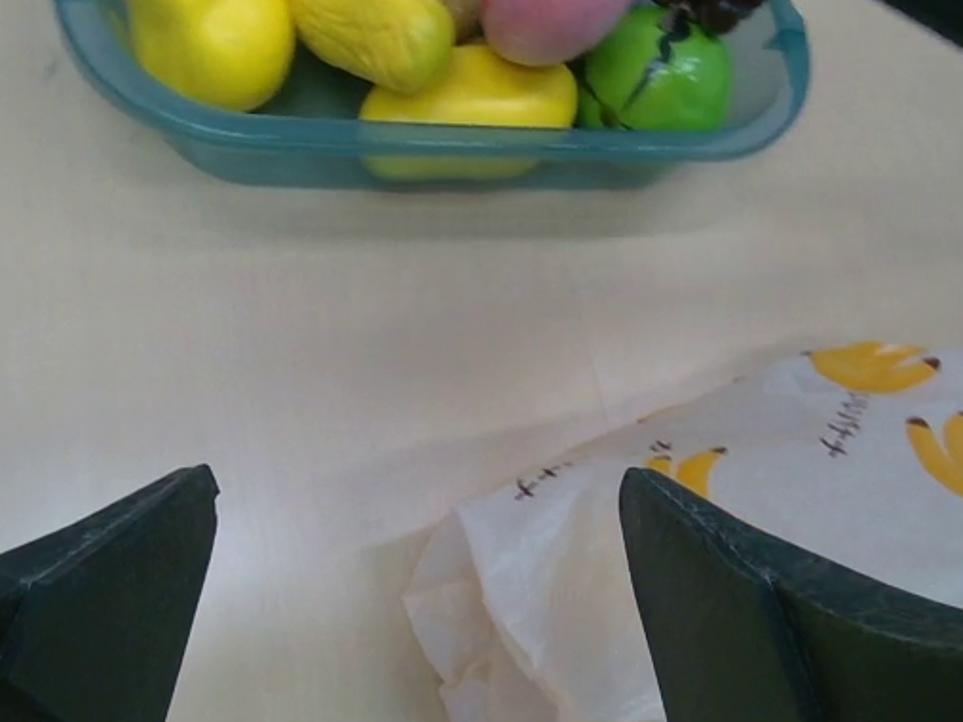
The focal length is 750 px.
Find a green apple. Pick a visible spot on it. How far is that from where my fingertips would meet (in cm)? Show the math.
Where the fingertips would meet: pixel (416, 481), depth: about 14.9 cm
Green apple: pixel (658, 75), depth: about 36.4 cm
Forward = object depth - fingertip depth = 36.4 - 14.9 = 21.5 cm
Right of the fingertips: about 11.0 cm
Down from the fingertips: about -17.6 cm
Distance = sqrt(forward^2 + right^2 + down^2) = sqrt(21.5^2 + 11.0^2 + (-17.6)^2) = 29.9 cm
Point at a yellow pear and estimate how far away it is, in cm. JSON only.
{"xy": [209, 23], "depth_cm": 32.0}
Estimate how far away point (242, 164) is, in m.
0.359
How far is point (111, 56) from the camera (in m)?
0.289
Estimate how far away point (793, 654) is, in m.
0.078
